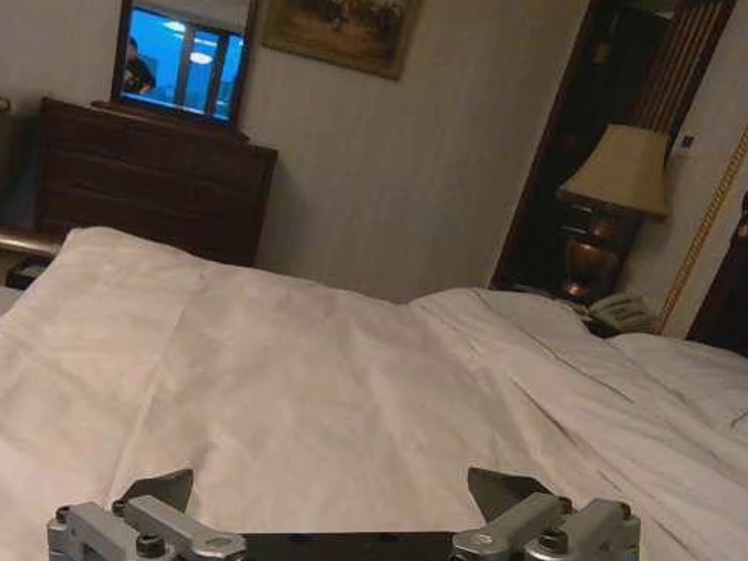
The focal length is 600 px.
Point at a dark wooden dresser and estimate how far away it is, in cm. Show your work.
Location: (182, 185)
Opposite edges: (42, 164), (265, 204)
Apparent size = √((265 - 42)² + (204 - 164)²) = 227 px
Real size ≈ 111.1 cm
Depth = focal length × real size / apparent size = 600 × 111.1 / 227 = 293.7 cm
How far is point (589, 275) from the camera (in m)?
2.548
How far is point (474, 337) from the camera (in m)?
1.531
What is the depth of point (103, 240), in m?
1.609
